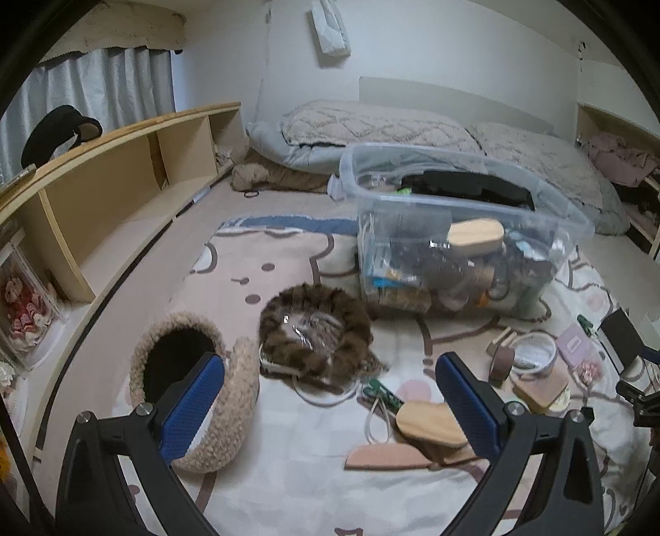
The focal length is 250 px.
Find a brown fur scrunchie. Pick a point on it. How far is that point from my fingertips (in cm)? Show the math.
Where the fingertips would meet: pixel (326, 348), depth ≈ 13.1 cm
Brown fur scrunchie: pixel (351, 360), depth ≈ 26.5 cm
Forward = object depth - fingertip depth = 26.5 - 13.1 = 13.4 cm
Right of the fingertips ≈ 2.6 cm
Down from the fingertips ≈ 4.9 cm
Straight-line distance = √(forward² + right² + down²) = √(13.4² + 2.6² + 4.9²) = 14.5 cm
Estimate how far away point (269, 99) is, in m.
0.936
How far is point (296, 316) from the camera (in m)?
0.337
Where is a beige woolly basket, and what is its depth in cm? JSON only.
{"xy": [173, 345], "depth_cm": 22.6}
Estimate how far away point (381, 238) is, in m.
0.310
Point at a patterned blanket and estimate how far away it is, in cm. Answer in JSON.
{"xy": [287, 483], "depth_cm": 18.7}
